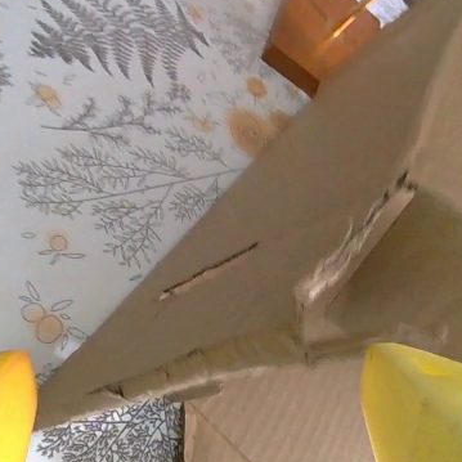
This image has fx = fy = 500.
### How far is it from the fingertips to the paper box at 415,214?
around 6.5 centimeters

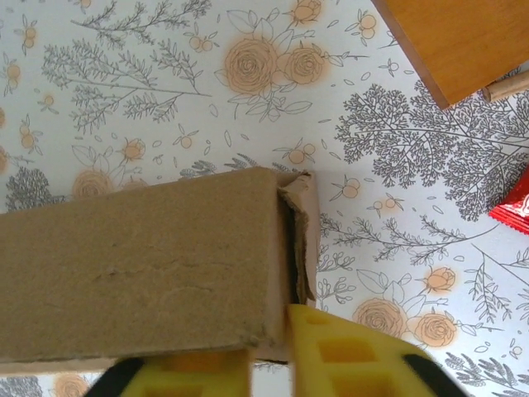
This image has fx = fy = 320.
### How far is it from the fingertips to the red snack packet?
around 20.4 centimeters

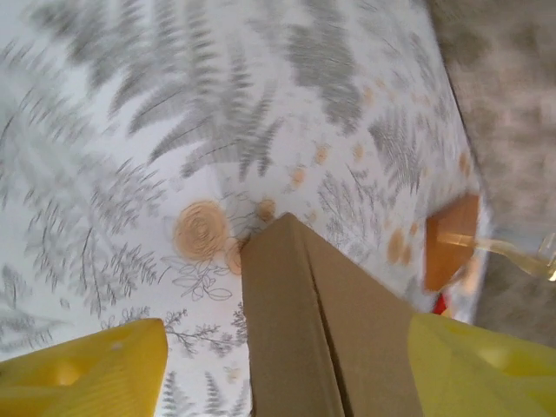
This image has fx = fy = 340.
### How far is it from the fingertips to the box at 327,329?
around 7.4 centimeters

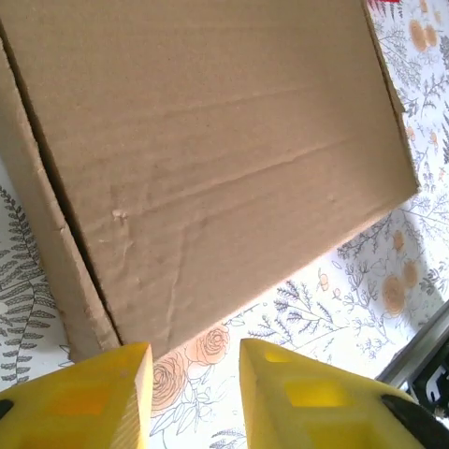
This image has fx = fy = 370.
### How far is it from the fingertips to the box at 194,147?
around 10.0 centimeters

